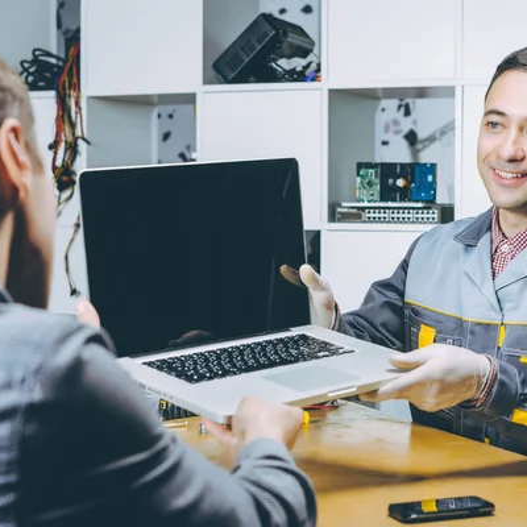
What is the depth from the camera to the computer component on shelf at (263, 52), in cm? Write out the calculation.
Opposite edges: (286, 20), (226, 83)
Physical size across the view ≈ 25.7 cm
Size in the image = √((286 − 226)² + (83 − 20)²) = 87 px
Focal length ≈ 920 px
Depth = focal length × physical size / size in the image = 920 × 25.7 / 87 = 271.8 cm
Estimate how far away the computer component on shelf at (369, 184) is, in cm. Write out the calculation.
Opposite edges: (367, 162), (367, 202)
Physical size across the view ≈ 11.6 cm
Size in the image = 202 − 162 = 40 px
Depth = focal length × physical size / size in the image = 920 × 11.6 / 40 = 266.8 cm
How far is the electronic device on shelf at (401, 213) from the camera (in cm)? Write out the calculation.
Opposite edges: (334, 212), (454, 213)
Physical size across the view ≈ 33.8 cm
Size in the image = √((454 − 334)² + (213 − 212)²) = 120 px
Depth = focal length × physical size / size in the image = 920 × 33.8 / 120 = 259.1 cm
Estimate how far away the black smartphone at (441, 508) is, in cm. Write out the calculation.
Opposite edges: (388, 515), (493, 504)
Physical size across the view ≈ 12.3 cm
Size in the image = √((493 − 388)² + (515 − 504)²) = 106 px
Depth = focal length × physical size / size in the image = 920 × 12.3 / 106 = 106.8 cm
